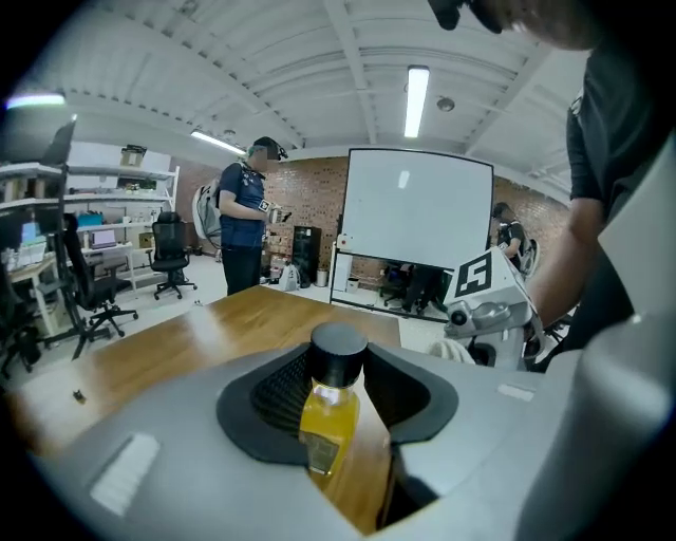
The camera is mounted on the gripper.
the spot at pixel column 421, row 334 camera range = 184.0 cm
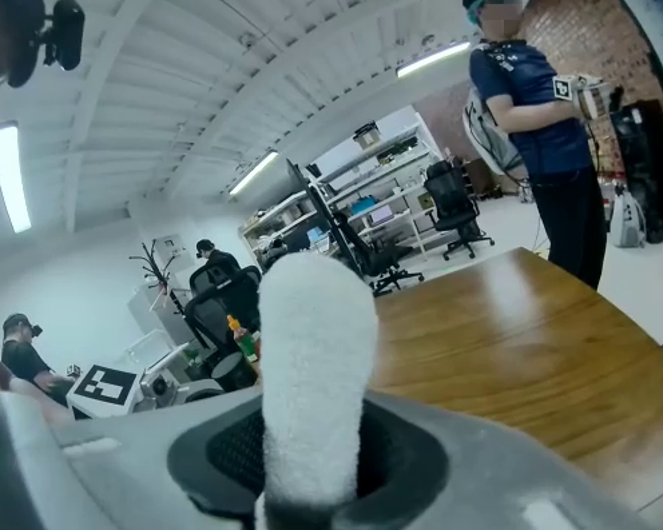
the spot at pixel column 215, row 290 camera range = 95.0 cm
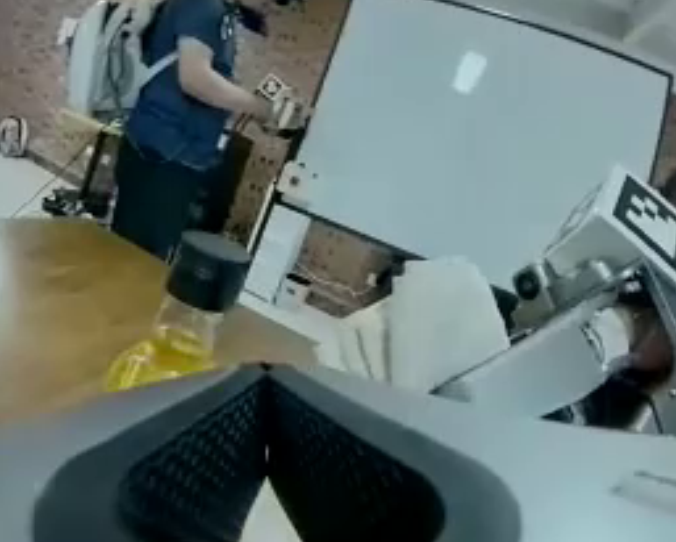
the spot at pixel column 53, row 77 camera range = 319.7 cm
